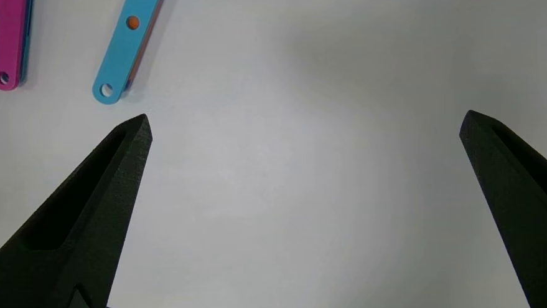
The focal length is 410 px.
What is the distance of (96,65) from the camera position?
0.29 m

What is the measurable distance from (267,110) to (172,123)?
0.07 metres

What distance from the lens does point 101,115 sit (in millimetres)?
299

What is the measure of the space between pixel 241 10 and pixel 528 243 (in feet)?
0.75

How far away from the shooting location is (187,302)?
1.066ft

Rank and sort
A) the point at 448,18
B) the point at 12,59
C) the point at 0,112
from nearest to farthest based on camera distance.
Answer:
the point at 448,18 → the point at 12,59 → the point at 0,112

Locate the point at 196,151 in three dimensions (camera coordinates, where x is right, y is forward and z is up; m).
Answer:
(-0.056, 0.297, 0.002)

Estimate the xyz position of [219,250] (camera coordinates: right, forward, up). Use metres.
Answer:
(-0.041, 0.312, -0.074)

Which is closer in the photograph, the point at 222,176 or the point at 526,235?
the point at 526,235

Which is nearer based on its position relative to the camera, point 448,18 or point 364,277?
point 448,18

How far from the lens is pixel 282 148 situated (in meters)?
0.29

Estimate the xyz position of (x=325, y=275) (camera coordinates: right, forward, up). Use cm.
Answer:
(3.9, 30.8, -9.1)

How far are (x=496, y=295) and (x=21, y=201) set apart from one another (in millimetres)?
371

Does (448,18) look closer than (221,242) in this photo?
Yes

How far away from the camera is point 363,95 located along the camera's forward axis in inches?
10.92

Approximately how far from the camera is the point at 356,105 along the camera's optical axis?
27.9 centimetres

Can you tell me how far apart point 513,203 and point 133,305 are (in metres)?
0.31

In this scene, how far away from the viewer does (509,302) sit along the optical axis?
29.9 centimetres

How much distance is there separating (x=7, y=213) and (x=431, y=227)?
32.9 centimetres

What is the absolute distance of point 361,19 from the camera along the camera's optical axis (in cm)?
26.7

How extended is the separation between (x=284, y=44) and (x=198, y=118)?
80 millimetres

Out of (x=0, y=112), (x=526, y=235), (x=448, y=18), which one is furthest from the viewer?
(x=0, y=112)

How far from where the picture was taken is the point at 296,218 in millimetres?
301
